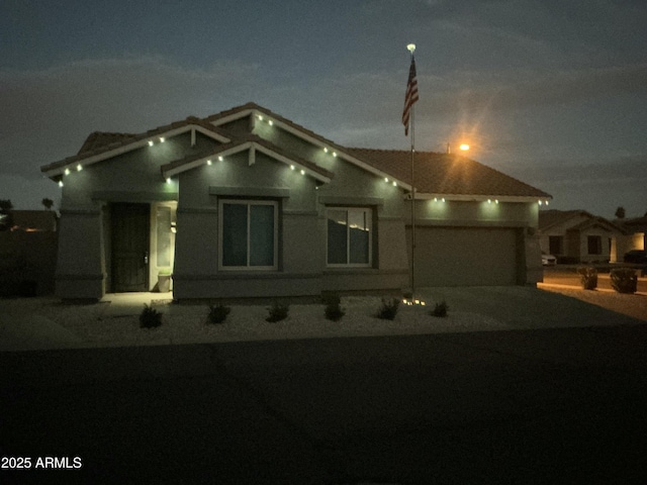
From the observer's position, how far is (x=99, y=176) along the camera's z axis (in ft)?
48.9

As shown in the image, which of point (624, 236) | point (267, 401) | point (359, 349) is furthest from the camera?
point (624, 236)

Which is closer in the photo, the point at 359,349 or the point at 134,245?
the point at 359,349

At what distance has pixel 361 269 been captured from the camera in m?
16.9

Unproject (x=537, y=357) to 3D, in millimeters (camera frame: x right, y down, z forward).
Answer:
(3556, 1908, 9289)

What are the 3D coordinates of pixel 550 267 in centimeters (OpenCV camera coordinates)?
(1618, 177, 3981)

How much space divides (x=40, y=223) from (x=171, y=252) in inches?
1944

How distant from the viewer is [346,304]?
14.9 metres

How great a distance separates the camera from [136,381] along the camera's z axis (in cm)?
724

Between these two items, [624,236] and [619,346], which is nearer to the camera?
[619,346]

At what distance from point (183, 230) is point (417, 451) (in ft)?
34.5

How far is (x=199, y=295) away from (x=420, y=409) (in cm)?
906

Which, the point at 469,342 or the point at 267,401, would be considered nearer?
the point at 267,401

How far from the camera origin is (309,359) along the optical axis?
8.87 metres

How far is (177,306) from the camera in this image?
13828 millimetres

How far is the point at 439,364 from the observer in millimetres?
8602

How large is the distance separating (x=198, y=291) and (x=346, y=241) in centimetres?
494

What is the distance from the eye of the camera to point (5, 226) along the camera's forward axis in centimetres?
3966

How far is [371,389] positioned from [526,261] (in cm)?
1513

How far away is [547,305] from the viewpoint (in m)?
16.2

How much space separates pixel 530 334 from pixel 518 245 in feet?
31.8

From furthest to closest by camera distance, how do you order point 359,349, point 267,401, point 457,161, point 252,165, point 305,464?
point 457,161, point 252,165, point 359,349, point 267,401, point 305,464

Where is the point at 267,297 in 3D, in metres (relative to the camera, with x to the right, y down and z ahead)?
(-1.49, 1.46, 14.80)
